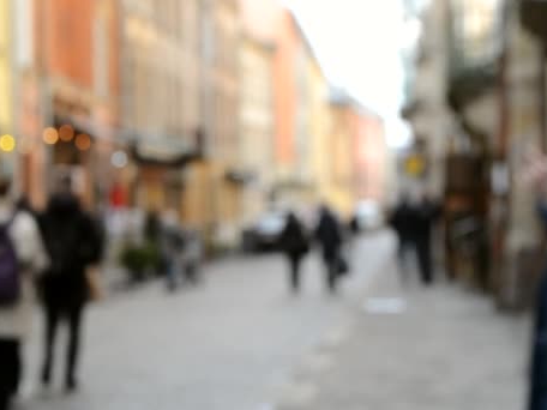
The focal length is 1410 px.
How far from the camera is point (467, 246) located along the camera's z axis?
2315 cm

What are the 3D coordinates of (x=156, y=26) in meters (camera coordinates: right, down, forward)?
(-3.62, -5.52, 43.79)

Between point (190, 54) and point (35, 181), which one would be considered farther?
point (190, 54)

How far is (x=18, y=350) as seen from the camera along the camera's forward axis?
8582mm

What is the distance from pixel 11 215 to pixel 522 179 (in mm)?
5722

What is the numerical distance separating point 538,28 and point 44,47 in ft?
59.6

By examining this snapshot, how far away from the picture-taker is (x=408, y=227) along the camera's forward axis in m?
25.6

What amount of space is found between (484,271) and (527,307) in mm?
4948

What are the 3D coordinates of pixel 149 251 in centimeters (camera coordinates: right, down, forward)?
(-248, 92, 2825)

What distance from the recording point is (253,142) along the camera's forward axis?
220 ft

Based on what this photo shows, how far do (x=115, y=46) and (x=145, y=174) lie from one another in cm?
462

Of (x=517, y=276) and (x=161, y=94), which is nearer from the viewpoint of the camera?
(x=517, y=276)

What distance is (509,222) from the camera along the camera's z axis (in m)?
18.2

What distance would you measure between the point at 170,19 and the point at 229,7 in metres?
11.6

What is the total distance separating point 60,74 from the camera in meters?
31.3

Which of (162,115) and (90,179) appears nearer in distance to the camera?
(90,179)

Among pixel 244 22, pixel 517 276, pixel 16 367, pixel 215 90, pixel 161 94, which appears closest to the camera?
pixel 16 367

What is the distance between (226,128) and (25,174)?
2906 centimetres

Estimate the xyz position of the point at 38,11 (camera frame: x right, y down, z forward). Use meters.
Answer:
(-4.88, -4.03, 29.37)

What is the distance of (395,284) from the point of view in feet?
86.2

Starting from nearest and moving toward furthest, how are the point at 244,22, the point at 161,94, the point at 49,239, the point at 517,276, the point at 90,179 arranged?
the point at 49,239 < the point at 517,276 < the point at 90,179 < the point at 161,94 < the point at 244,22

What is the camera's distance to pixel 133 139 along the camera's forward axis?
37848mm

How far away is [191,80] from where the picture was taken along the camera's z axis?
49511 millimetres
